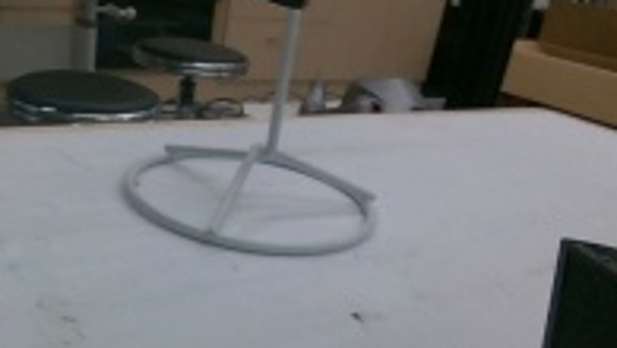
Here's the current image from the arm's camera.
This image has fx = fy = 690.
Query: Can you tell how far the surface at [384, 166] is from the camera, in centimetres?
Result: 47.7 centimetres
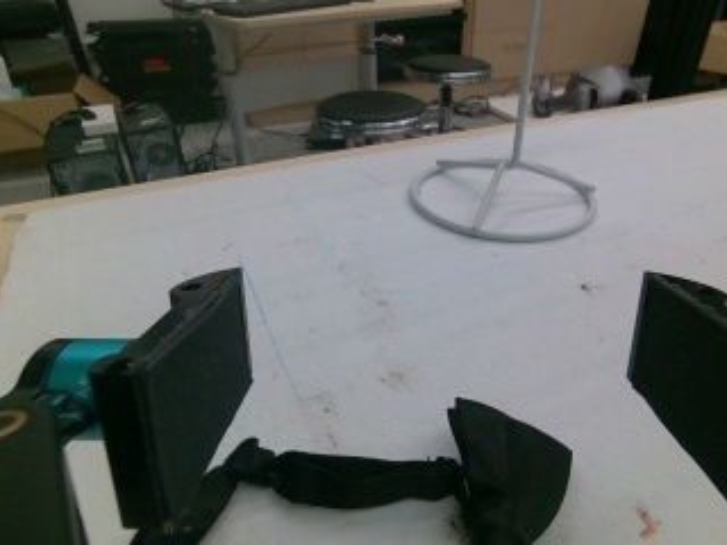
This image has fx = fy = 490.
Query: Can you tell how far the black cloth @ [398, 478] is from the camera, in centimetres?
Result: 16.6 centimetres
